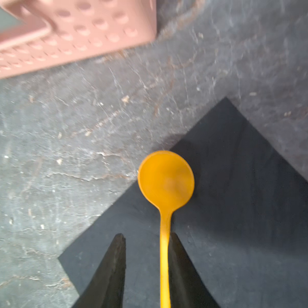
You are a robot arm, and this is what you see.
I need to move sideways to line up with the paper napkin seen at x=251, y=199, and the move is 7 centimetres right.
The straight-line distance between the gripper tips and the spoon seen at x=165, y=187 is 4 centimetres.
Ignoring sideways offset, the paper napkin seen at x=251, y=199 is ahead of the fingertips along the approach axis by 3 centimetres.
